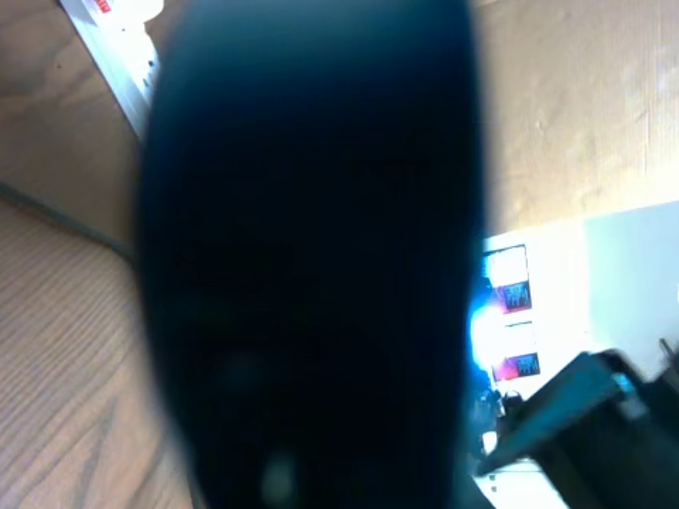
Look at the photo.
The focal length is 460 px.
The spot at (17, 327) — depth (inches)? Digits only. 11.2
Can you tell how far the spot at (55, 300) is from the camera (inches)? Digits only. 12.3
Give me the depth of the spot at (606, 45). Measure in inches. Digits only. 28.5
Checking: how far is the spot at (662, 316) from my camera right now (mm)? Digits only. 3343
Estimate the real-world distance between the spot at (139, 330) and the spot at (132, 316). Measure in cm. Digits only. 1.3
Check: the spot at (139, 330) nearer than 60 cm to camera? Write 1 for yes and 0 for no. 1
